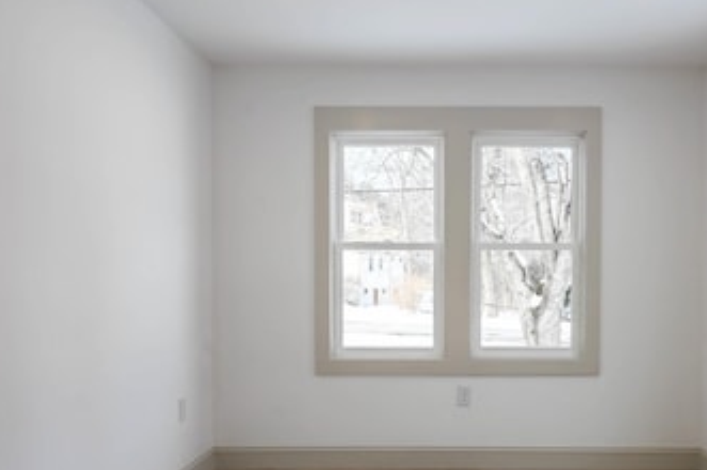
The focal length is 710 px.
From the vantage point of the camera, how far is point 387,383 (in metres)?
4.44

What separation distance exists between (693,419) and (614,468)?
23.3 inches

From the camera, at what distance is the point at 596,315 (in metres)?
4.25

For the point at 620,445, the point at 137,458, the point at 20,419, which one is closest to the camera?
the point at 20,419

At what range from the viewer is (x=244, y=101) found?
4661mm

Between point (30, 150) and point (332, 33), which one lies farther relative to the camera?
point (332, 33)

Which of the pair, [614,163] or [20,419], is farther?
[614,163]

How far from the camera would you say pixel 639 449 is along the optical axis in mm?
4152

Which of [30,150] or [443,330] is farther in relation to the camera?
[443,330]

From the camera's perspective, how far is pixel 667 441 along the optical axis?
414cm

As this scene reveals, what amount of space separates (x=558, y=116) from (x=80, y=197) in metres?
2.73

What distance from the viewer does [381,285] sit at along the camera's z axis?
4620 millimetres

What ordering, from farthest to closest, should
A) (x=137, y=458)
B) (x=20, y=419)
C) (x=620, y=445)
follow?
(x=620, y=445)
(x=137, y=458)
(x=20, y=419)

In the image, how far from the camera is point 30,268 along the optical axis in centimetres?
275

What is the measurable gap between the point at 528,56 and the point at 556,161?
2.31ft

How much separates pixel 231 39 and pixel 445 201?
152 centimetres

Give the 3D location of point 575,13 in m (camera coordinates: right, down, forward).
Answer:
(1.10, -1.09, 3.49)

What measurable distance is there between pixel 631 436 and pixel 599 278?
1018mm

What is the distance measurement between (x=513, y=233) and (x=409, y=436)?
57.2 inches

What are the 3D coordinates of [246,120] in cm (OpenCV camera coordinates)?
(-63, -70, 465)

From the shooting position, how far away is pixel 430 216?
4585 mm

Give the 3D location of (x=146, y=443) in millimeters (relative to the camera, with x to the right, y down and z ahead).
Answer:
(-1002, 1035, 3650)

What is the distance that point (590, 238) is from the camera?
169 inches
